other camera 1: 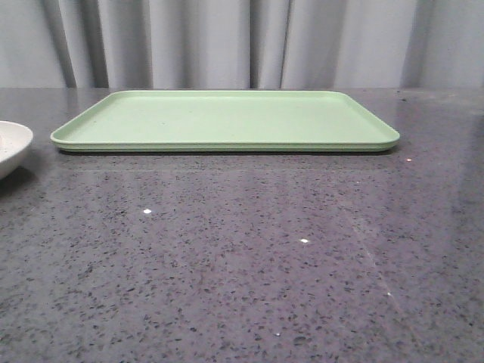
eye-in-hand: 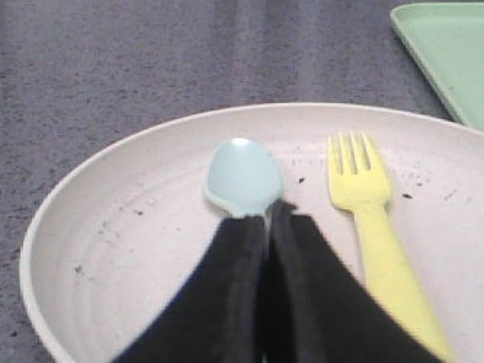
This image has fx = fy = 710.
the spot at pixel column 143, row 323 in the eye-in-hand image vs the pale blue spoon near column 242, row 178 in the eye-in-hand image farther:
pale blue spoon near column 242, row 178 in the eye-in-hand image
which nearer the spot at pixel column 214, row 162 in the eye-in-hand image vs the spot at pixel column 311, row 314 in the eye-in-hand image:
spot at pixel column 311, row 314 in the eye-in-hand image
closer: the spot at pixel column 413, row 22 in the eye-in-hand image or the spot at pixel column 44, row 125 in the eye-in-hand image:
spot at pixel column 44, row 125 in the eye-in-hand image
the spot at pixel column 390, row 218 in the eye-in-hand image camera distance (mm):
295
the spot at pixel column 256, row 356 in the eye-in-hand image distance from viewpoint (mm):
94
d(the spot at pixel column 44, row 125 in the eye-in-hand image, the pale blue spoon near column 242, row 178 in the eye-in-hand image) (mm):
130
